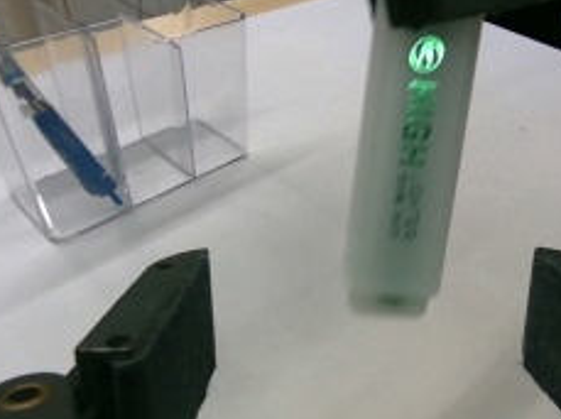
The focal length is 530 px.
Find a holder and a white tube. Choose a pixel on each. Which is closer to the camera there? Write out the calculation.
Holder: at (123, 45), depth ≈ 23.4 cm
White tube: at (425, 60), depth ≈ 11.2 cm
Comparison: 11.2 < 23.4
Answer: white tube
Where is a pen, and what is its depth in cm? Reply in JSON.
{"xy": [67, 148], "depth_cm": 24.2}
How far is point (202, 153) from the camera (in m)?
0.305
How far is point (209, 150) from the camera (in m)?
0.308
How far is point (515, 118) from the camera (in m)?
0.390
